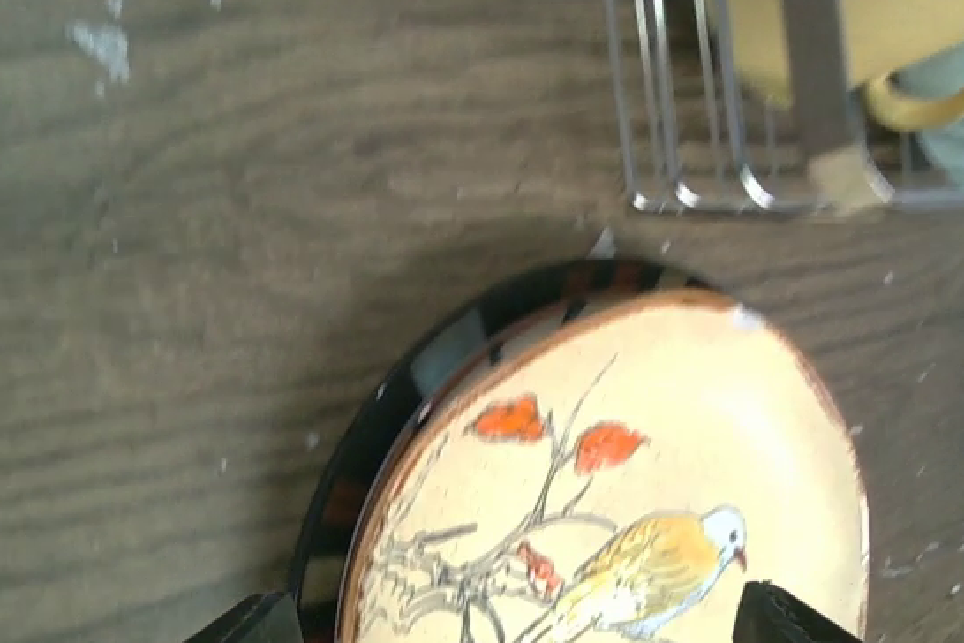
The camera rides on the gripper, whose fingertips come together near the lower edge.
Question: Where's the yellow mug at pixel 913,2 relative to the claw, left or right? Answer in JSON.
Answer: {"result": "right"}

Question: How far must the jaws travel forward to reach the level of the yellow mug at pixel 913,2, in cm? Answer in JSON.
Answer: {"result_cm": 16}

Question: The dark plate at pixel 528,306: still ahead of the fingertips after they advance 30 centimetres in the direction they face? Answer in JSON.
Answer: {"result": false}

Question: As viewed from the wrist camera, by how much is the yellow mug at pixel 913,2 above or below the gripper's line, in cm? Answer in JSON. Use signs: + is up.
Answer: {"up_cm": 9}

